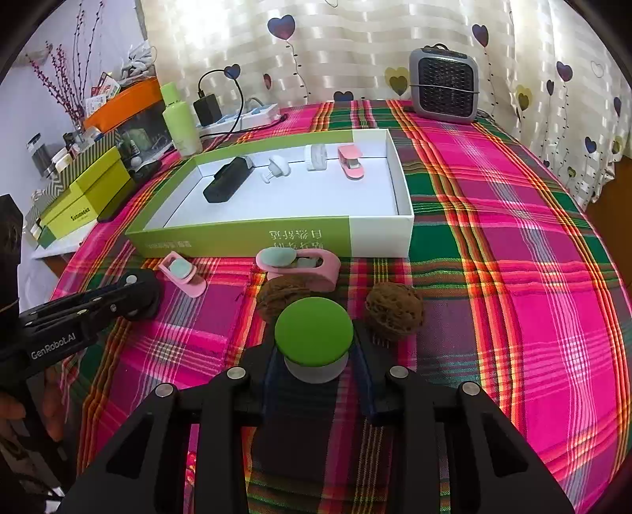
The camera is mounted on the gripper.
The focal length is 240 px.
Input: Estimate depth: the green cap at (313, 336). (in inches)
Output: 3.9 inches.
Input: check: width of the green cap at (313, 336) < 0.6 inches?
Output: Nope.
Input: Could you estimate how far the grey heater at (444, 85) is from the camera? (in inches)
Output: 10.4 inches.
